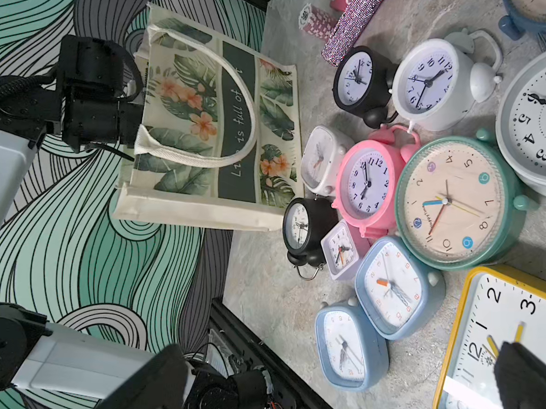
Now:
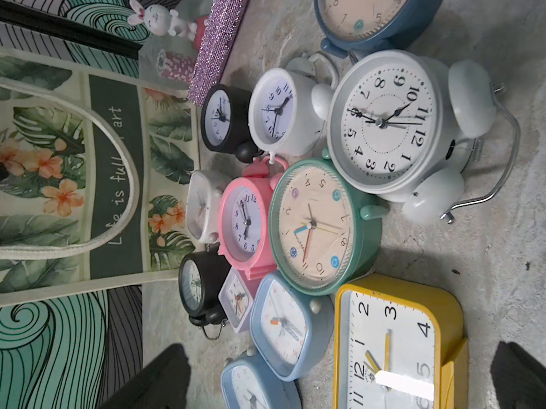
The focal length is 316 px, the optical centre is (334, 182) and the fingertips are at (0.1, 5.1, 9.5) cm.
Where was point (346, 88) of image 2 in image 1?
[531, 71]
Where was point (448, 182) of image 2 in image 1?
out of view
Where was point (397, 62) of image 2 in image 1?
out of view
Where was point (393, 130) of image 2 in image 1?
out of view
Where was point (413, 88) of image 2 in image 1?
out of view
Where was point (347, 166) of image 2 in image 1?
[513, 152]
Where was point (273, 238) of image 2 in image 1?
[398, 204]
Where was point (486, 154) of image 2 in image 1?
out of view
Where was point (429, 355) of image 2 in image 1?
out of view
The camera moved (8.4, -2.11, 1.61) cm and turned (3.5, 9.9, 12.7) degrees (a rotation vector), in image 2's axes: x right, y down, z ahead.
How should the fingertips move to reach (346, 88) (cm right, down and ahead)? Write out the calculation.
Same point in image 1: (531, 71)
Lens distortion: small
Without the rotation = (531, 71) rotated by (-3.5, -9.9, -12.7) degrees = (436, 69)
Parallax in x = 436 − 346 = 90 px
Pixels from centre = 436 − 334 = 102 px
Depth = (focal length × move right − pixels from centre × move ahead) / parallax = (316 × 8.4 − 102 × 1.61) / 90 = (2654.4 − 164.22) / 90 = 2490.18 / 90 = 27.7 cm
Right of the camera ≈ 1.0 cm
Down from the camera ≈ -7.7 cm
From the fingertips = (right, down, depth) − fingertips = (1.0, -7.7, 27.7) − (0.1, 5.1, 9.5) = (0.9, -12.8, 18.2) cm
Would closing now pinch that exact spot? no
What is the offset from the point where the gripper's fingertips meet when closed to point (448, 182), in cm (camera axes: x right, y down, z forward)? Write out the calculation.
Same point in image 1: out of view, so can't triangulate
Depth by eye ≈ 21.8 cm
Right of the camera = (x − centre x) × depth / focal length = (448 − 334) × 21.8 / 316 = 7.9 cm
Down from the camera = (y − centre y) × depth / focal length = (182 − 182) × 21.8 / 316 = 0.0 cm
From the fingertips = (right, down, depth) − fingertips = (7.9, 0.0, 21.8) − (0.1, 5.1, 9.5) = (7.8, -5.1, 12.3) cm
Would closing now pinch that exact spot? no
